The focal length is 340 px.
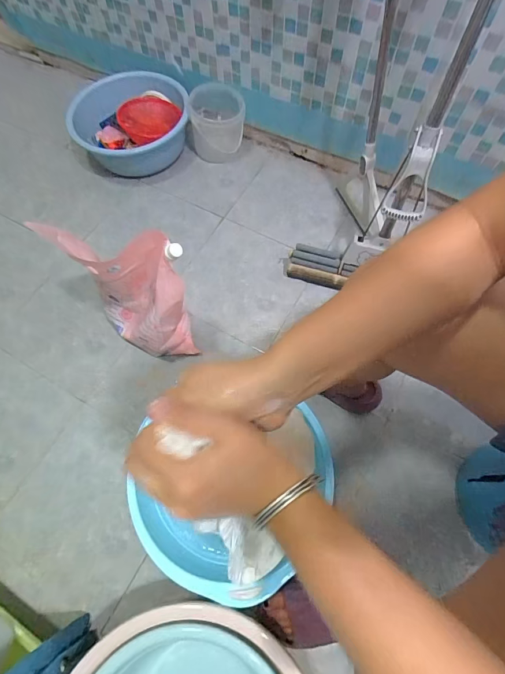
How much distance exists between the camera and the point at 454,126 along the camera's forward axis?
30.42 inches

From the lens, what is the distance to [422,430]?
0.736 meters

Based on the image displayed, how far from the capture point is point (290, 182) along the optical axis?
1.041 metres

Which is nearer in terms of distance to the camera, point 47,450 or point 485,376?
point 485,376

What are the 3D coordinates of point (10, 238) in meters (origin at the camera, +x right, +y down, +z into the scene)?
(-0.702, -0.285, 0.992)

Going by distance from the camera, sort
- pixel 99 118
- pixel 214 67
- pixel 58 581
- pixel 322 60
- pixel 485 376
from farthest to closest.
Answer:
pixel 99 118 > pixel 214 67 > pixel 322 60 > pixel 58 581 > pixel 485 376

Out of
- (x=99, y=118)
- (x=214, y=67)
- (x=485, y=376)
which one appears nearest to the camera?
(x=485, y=376)

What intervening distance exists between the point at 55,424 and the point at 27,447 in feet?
0.223

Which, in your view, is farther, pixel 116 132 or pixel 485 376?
pixel 116 132

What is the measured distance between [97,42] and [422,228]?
1.414 m

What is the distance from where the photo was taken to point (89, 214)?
1060 mm

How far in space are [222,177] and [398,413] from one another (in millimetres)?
844

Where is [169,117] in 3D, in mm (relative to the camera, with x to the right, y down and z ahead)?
(-267, -703, 1095)

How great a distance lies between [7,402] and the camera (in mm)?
779

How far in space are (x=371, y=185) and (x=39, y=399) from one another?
3.042 feet

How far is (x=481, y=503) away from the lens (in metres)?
0.576

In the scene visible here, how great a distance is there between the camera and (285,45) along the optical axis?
0.844 m

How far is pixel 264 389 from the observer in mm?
242

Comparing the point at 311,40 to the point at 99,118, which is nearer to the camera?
the point at 311,40

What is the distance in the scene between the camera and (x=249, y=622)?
0.507m

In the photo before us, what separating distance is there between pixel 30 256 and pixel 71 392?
0.426 metres

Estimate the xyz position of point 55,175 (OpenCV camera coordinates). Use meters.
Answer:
(-0.645, -0.529, 1.122)

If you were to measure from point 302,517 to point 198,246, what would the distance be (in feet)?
2.764
